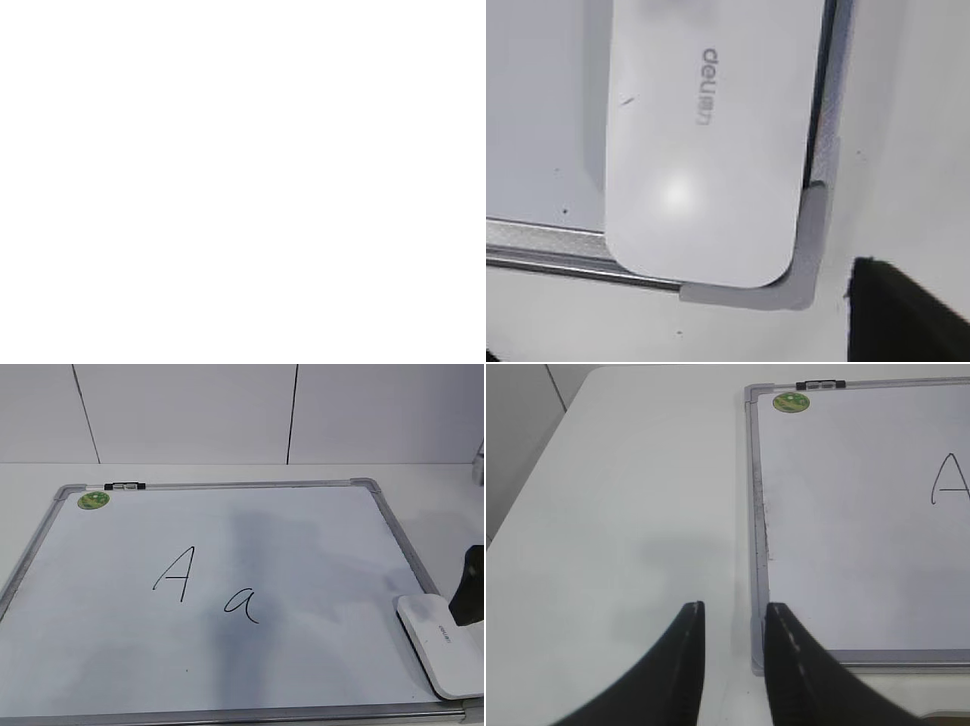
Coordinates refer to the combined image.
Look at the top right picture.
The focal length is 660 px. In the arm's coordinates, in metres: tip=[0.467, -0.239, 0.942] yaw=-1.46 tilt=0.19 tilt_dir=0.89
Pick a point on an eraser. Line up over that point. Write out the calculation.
Eraser: at (714, 69)
Going straight down, the gripper lands at: (690, 170)
Gap right in the picture ≈ 0.006 m
Gap up in the picture ≈ 0.030 m
Picture right, in the arm's axes = (cos(yaw), sin(yaw)) = (cos(-1.46), sin(-1.46)) = (0.111, -0.994)
Picture up, in the arm's axes = (-sin(yaw), cos(yaw)) = (0.994, 0.111)
Move = gap right × picture right + gap up × picture up = 0.006 × (0.111, -0.994) + 0.030 × (0.994, 0.111) = (0.030, -0.003) m
Target = tip + move = (0.467, -0.239) + (0.030, -0.003) = (0.497, -0.242) m
Distance to move = √(0.030² + (-0.003)²) = 0.030 m
Lined up before the move (within 0.02 m)? 0.030 ≥ 0.02, so no
